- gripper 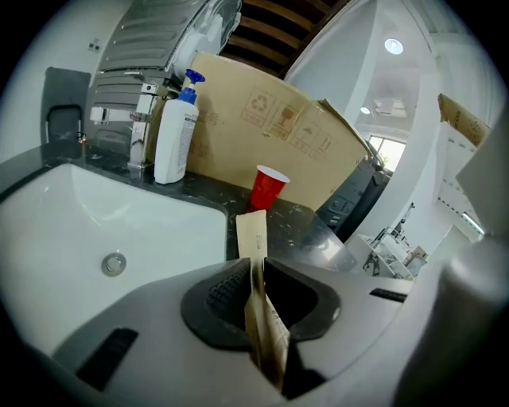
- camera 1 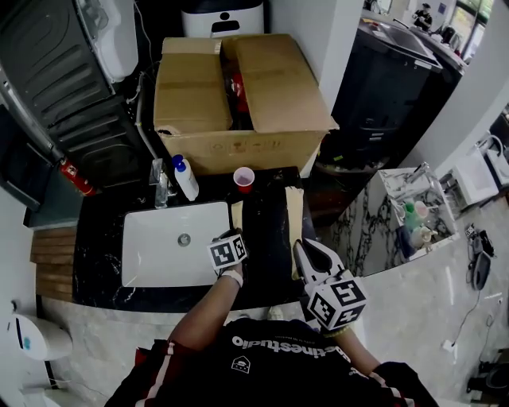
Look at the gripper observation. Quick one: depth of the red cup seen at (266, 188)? Approx. 22.4cm.
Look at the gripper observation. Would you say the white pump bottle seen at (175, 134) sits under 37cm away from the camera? Yes.
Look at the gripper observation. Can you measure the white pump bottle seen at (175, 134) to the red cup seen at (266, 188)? Approx. 18.7cm.
